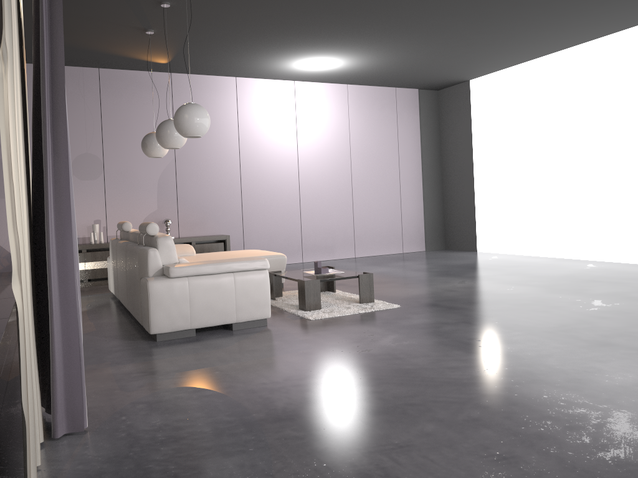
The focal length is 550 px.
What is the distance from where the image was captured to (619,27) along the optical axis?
274 inches

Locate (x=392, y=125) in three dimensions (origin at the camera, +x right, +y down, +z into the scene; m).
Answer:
(1.33, -1.55, 9.92)

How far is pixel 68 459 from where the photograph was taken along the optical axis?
6.91ft

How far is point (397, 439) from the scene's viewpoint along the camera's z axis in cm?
216

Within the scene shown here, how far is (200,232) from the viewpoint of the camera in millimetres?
8352

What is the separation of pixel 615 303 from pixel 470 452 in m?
3.23

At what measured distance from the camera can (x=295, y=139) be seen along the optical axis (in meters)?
9.06

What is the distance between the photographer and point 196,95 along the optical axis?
8.35 metres

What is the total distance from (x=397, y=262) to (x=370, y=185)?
178 cm

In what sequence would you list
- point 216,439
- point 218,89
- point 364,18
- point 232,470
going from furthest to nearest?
point 218,89
point 364,18
point 216,439
point 232,470

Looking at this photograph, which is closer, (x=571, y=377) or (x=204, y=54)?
(x=571, y=377)

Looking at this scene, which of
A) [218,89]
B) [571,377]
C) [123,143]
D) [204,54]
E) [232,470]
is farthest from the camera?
[218,89]

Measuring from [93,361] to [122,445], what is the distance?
4.74 ft

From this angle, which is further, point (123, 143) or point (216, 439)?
point (123, 143)

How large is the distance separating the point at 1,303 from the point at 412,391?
3.22m

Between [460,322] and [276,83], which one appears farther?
[276,83]

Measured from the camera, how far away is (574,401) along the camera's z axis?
8.08ft

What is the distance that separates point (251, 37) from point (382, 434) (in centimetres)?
547

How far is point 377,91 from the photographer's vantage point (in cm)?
978

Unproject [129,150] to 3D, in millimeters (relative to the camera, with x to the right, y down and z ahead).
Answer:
(-2718, -872, 7906)

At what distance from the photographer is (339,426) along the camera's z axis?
2305 mm

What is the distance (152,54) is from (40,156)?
4891mm

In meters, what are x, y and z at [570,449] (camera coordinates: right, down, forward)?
(0.91, 0.86, 2.01)
